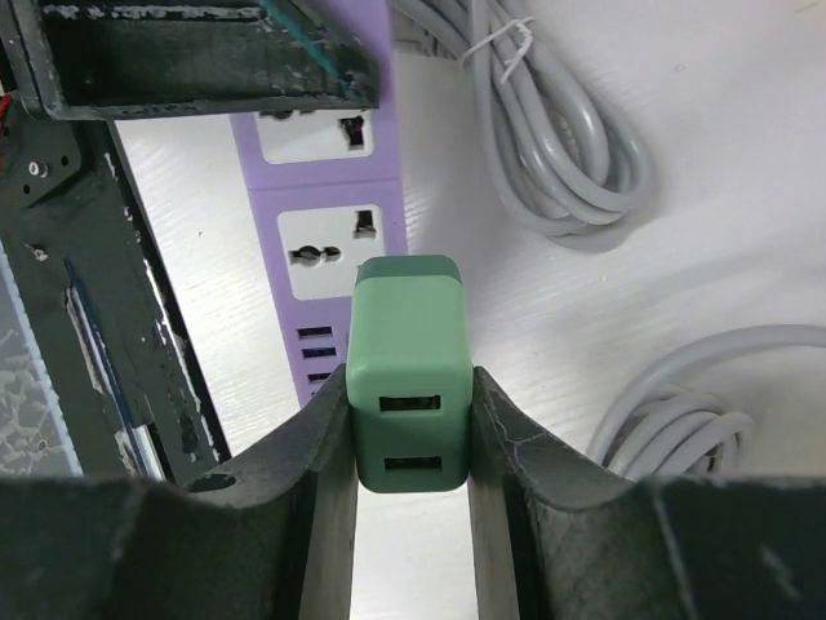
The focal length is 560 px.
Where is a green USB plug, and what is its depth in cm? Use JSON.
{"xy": [411, 368], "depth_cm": 11.2}
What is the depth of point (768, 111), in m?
0.204
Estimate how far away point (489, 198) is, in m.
0.247
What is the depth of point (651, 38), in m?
0.216
